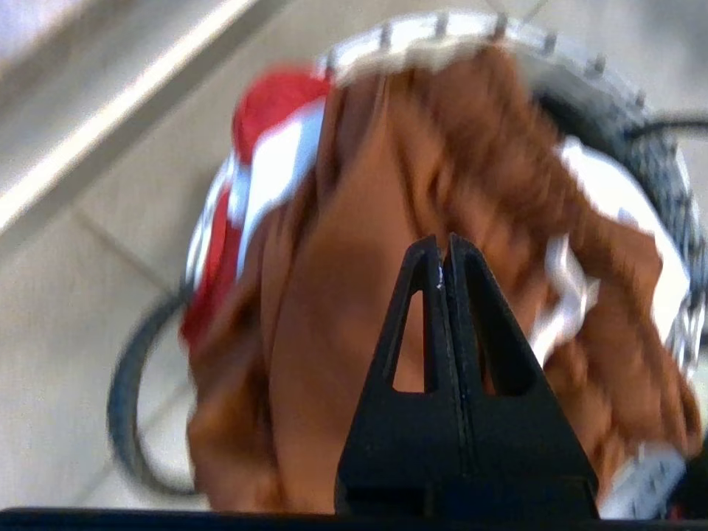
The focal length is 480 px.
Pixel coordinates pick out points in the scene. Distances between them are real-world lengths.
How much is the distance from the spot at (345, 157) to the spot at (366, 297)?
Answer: 6.2 cm
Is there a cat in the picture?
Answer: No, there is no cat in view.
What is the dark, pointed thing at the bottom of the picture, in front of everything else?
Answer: It is the black gripper, with its two tapered fingers close together.
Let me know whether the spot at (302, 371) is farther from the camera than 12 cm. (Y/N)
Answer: Y
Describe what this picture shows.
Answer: A blurry view past a black gripper shows a round basket on a tiled floor, filled with brown, red and white cloth.
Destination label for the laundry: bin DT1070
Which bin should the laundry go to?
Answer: Bin DT1070
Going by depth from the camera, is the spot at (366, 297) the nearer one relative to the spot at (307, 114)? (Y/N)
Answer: Y
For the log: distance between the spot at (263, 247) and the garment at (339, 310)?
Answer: 6.0 cm
